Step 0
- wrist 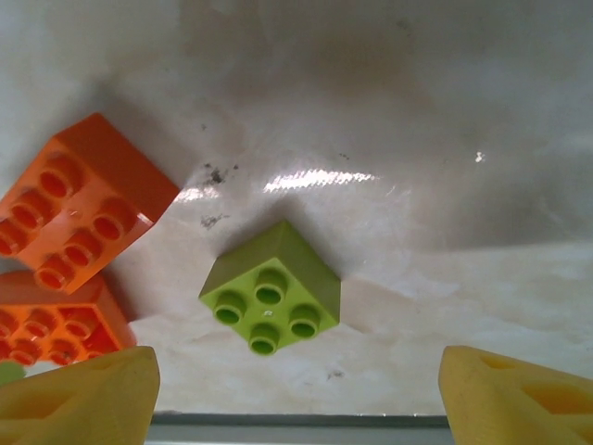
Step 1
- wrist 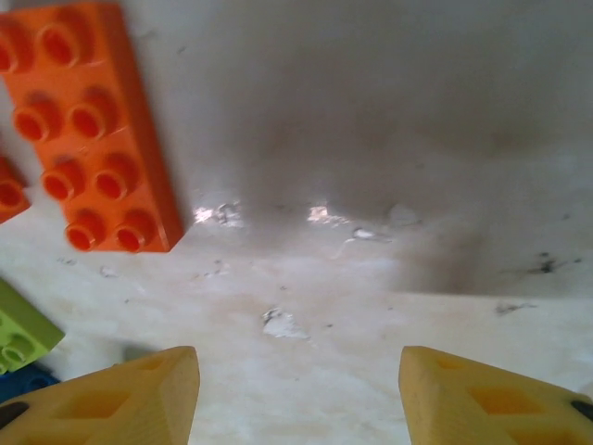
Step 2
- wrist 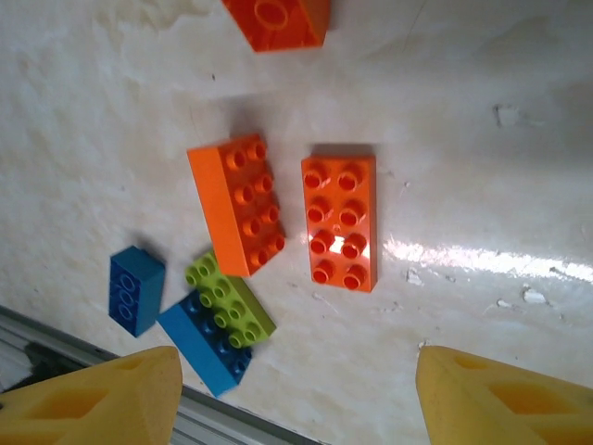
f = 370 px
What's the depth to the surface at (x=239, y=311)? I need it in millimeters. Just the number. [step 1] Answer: 125
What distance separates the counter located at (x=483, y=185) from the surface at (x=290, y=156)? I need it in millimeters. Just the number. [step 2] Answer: 85
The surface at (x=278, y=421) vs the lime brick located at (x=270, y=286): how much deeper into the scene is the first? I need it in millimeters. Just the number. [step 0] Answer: 97
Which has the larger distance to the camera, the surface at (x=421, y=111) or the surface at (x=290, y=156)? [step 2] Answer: surface at (x=290, y=156)
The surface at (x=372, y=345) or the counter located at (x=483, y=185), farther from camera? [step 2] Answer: surface at (x=372, y=345)
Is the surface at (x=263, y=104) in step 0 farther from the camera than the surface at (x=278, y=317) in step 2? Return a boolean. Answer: False
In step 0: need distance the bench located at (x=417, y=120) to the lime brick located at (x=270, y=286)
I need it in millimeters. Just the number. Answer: 58
